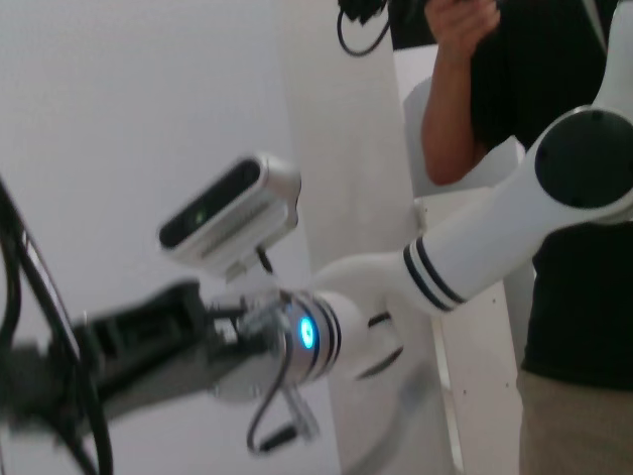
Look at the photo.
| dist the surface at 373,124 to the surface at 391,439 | 3 ft |
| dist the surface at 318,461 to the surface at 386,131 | 4 ft |
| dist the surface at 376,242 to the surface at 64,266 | 4 ft |
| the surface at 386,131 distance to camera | 6 ft |
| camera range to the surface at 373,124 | 6 ft |
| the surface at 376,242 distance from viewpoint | 6 ft |
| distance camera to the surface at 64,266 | 2 ft |
